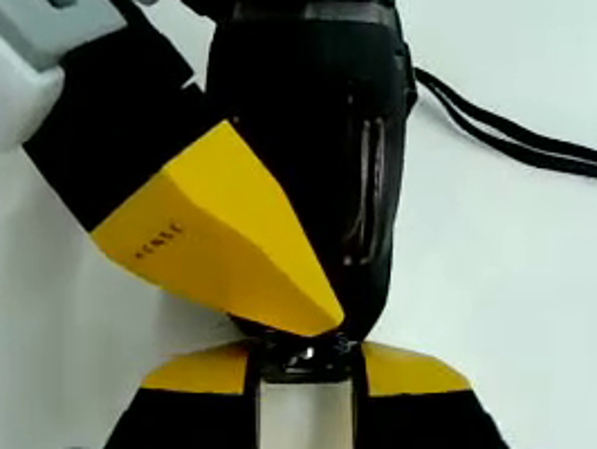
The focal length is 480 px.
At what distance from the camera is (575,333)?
0.136 m

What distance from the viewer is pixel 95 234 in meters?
0.074

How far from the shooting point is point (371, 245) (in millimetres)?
96

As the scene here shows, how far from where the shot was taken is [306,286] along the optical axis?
0.277ft

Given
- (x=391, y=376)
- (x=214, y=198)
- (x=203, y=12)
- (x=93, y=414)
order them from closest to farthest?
(x=214, y=198)
(x=391, y=376)
(x=93, y=414)
(x=203, y=12)

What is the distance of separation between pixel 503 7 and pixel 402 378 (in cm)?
25.1

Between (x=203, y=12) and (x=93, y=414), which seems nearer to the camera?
(x=93, y=414)

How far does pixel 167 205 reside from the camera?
0.222 ft

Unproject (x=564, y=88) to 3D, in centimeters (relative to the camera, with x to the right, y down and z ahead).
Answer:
(13.6, -6.3, 20.7)

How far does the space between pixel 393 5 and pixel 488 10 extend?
20.0 cm

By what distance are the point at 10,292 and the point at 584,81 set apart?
0.910ft

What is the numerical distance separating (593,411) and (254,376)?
10.7 centimetres

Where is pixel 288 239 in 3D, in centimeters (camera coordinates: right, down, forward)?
(-0.2, 0.3, 8.2)

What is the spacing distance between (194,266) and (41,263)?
10.0 centimetres

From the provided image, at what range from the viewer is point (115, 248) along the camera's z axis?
0.075 m

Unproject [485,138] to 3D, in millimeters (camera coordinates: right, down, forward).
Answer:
(77, -33, 182)

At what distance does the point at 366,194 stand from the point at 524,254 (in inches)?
3.66

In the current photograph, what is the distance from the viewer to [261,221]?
0.077 meters

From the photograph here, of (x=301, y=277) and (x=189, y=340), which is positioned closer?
(x=301, y=277)

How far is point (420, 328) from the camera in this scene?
0.140 m

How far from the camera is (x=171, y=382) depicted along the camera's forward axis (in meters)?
0.090

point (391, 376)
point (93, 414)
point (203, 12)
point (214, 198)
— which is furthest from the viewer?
point (203, 12)

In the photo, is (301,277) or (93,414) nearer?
(301,277)
